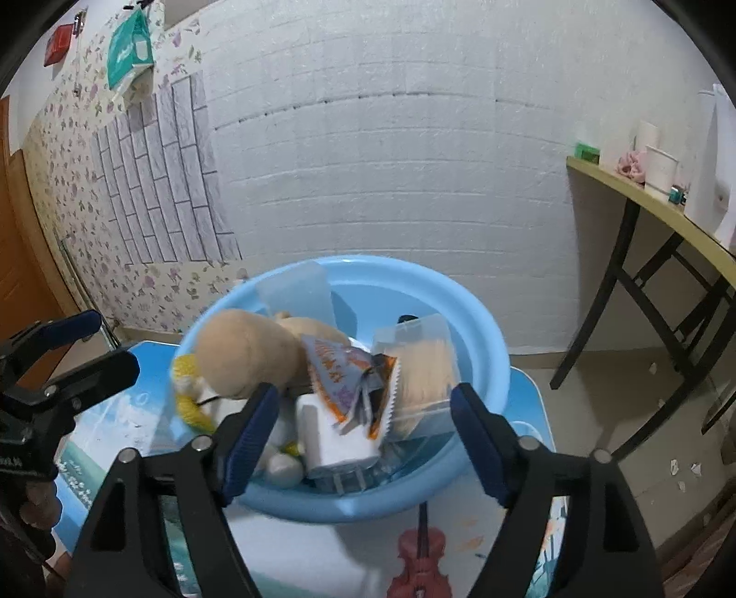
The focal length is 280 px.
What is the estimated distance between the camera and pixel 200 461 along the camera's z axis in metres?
0.06

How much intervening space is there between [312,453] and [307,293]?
14.0 cm

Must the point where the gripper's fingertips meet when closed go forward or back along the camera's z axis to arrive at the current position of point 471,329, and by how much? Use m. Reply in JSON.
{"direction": "forward", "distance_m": 0.071}

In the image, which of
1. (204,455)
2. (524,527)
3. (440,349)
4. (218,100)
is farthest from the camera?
(218,100)

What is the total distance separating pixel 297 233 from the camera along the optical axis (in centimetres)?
70.9

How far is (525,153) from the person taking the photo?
49.1cm

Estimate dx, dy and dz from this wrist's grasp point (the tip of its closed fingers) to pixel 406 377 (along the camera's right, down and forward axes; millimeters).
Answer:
(26, 8, 52)

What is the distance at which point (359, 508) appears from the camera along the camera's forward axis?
0.323 ft

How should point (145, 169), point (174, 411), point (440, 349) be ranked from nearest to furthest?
point (174, 411)
point (440, 349)
point (145, 169)

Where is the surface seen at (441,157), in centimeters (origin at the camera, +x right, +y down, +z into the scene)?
(16.8, -33.6, 54.2)

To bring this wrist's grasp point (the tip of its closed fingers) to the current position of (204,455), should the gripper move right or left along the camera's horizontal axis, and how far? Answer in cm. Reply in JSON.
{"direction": "left", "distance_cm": 4.7}

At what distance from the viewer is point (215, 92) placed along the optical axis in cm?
47.1

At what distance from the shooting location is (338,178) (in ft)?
1.99

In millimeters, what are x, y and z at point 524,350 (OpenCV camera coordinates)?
(543, 137, 849)

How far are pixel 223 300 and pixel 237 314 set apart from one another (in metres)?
0.14

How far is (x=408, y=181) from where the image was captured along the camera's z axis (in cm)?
58.9

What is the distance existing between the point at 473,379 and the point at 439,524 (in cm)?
11.2

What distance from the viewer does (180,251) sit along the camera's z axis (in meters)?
0.79

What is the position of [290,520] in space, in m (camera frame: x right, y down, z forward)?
(-0.033, 0.093, 0.096)

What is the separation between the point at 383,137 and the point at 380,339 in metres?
0.51

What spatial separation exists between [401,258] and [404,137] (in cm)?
30.8

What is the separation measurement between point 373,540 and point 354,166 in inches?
25.73

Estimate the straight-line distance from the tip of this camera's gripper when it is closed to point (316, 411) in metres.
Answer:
0.03

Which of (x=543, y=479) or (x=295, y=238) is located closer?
(x=543, y=479)

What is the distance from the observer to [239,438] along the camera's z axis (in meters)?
0.07

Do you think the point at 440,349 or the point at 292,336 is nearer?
the point at 292,336

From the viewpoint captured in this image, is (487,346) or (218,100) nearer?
(487,346)
